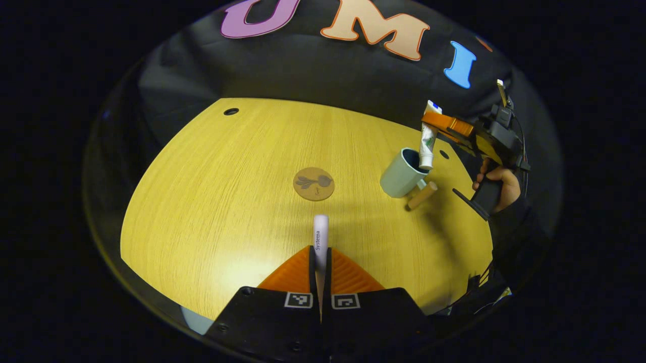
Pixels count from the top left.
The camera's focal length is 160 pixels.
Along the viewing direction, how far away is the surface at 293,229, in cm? 27.2 cm
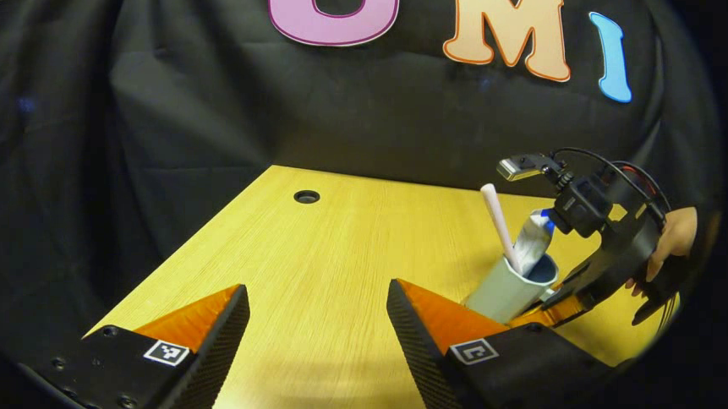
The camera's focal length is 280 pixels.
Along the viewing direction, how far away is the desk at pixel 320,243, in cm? 42.8 cm
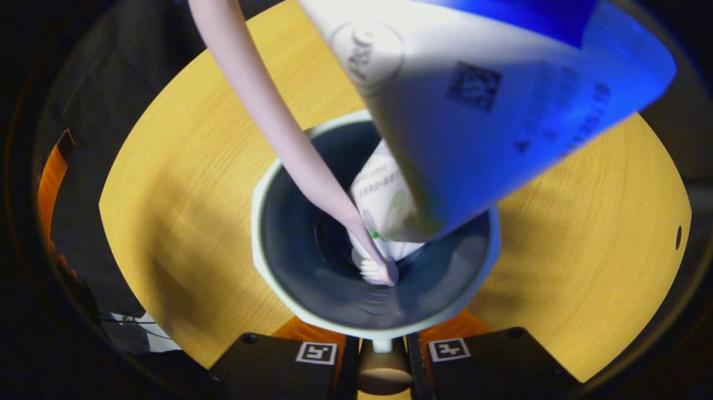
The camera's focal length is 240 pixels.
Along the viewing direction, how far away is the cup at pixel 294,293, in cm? 6.7 cm
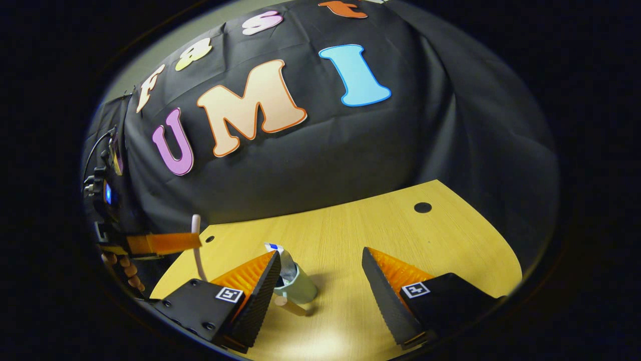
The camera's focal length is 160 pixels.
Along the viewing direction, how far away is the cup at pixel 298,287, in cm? 20.7 cm
